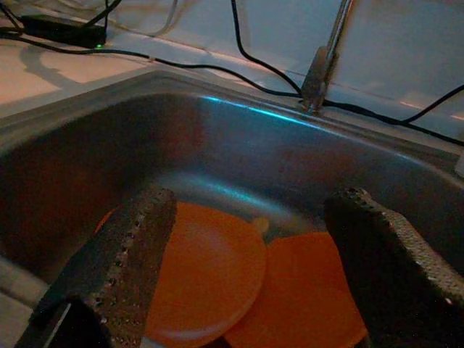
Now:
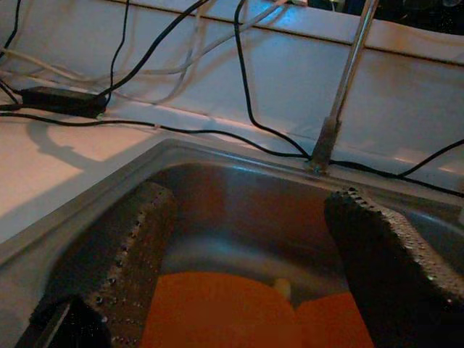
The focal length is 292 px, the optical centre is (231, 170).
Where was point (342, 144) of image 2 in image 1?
[343, 85]
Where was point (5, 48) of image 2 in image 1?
out of view
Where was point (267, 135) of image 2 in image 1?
[262, 72]
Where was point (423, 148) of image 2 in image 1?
[433, 91]
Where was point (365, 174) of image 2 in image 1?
[364, 118]
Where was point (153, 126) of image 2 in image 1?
[147, 58]
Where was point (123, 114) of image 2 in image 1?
[121, 46]
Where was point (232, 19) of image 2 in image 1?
out of view
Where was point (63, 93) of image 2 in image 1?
[62, 22]
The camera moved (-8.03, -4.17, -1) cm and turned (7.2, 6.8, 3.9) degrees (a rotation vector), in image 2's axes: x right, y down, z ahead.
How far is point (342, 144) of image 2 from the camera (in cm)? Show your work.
Match in image 1: (343, 85)
Lens distortion: small
With the camera's turn undone = (343, 85) rotated by (-7.2, -6.8, -3.9) degrees = (298, 120)
Shift in x = 298 - 342 = -44 px
Pixels from centre = 298 - 231 = 67 px
Depth = (focal length · move right - pixels from centre · move ahead) / shift = (292 · (-8.03) - 67 · (-1)) / (-44) = (-2344.76 - (-67)) / (-44) = -2277.76 / (-44) = 51.8 cm
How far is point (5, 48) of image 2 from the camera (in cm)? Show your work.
Match in image 1: out of view, so can't triangulate
Estimated depth ≈ 56.4 cm
